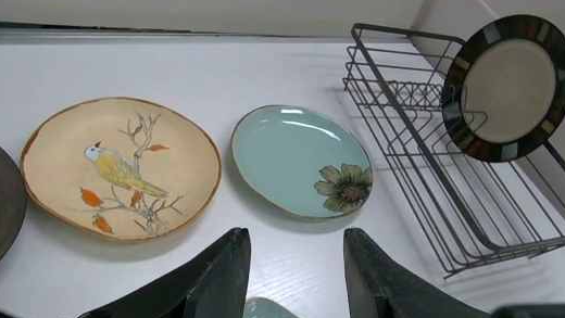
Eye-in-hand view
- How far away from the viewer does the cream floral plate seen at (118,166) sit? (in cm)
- It's roughly 46.6 centimeters from the lens.
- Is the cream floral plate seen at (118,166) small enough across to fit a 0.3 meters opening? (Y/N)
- Y.
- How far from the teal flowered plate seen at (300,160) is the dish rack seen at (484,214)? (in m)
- Best guess: 0.303 meters.
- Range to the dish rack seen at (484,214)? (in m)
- The camera is 0.656 meters from the dish rack seen at (484,214).
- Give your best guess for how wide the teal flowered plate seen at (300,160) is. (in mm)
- roughly 195 millimeters
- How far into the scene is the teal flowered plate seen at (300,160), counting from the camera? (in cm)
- Depth: 57.6 centimeters.
